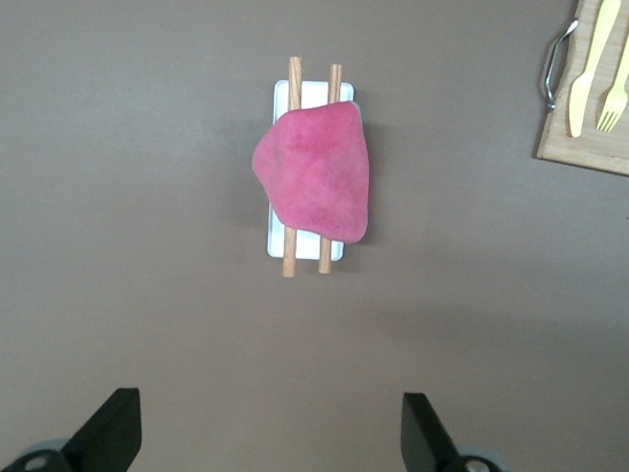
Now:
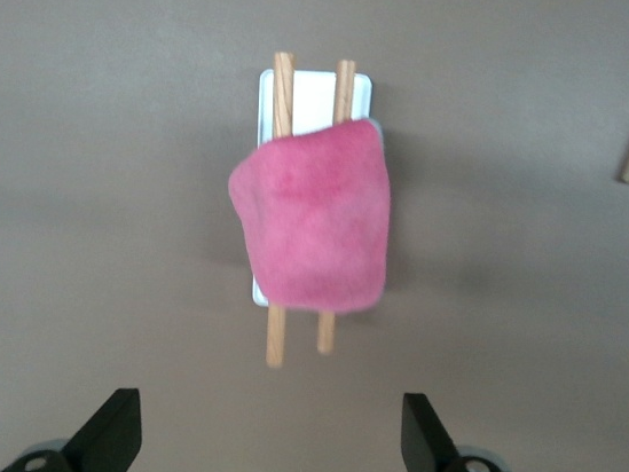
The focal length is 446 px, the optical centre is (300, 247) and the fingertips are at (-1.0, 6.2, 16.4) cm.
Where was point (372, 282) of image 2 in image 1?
[358, 221]
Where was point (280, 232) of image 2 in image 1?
[294, 174]
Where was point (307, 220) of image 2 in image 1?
[312, 165]
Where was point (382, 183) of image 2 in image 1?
[362, 149]
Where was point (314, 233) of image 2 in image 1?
[316, 174]
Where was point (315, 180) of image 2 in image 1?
[317, 138]
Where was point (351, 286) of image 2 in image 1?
[342, 220]
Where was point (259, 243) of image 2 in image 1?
[278, 184]
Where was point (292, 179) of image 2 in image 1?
[302, 136]
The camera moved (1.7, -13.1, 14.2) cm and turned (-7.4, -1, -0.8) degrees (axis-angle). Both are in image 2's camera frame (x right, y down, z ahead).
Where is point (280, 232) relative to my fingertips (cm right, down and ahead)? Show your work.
In image 1: (294, 174)
Lens distortion: small
With the camera's turn undone = (294, 174) rotated by (7.4, 1, 0.8) degrees = (303, 113)
Disparity in y = 113 − 232 = -119 px
Pixels from centre = 113 − 247 = -134 px
Depth = (focal length × move down − pixels from centre × move ahead) ÷ disparity = (446 × (-13.1) − (-134) × 14.2) ÷ (-119) = (-5842.6 − (-1902.8)) ÷ (-119) = -3939.8 ÷ (-119) = 33.1 cm
Right of the camera = (x − centre x) × depth ÷ focal length = (280 − 300) × 33.1 ÷ 446 = -1.5 cm
Down from the camera = (y − centre y) × depth ÷ focal length = (232 − 247) × 33.1 ÷ 446 = -1.1 cm
Offset = (right, down, depth) − fingertips = (-1.5, -1.1, 33.1) − (-1.0, 6.2, 16.4) = (-0.5, -7.3, 16.7) cm
Between the fingers? no
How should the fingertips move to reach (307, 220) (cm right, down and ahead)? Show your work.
In image 1: (312, 165)
Lens distortion: small
With the camera's turn undone = (312, 165) rotated by (7.4, 1, 0.8) degrees = (322, 104)
Disparity in y = 104 − 220 = -116 px
Pixels from centre = 104 − 247 = -143 px
Depth = (focal length × move down − pixels from centre × move ahead) ÷ disparity = (446 × (-13.1) − (-143) × 14.2) ÷ (-116) = (-5842.6 − (-2030.6)) ÷ (-116) = -3812 ÷ (-116) = 32.9 cm
Right of the camera = (x − centre x) × depth ÷ focal length = (307 − 300) × 32.9 ÷ 446 = 0.5 cm
Down from the camera = (y − centre y) × depth ÷ focal length = (220 − 247) × 32.9 ÷ 446 = -2.0 cm
Offset = (right, down, depth) − fingertips = (0.5, -2.0, 32.9) − (-1.0, 6.2, 16.4) = (1.5, -8.2, 16.5) cm
Between the fingers? no
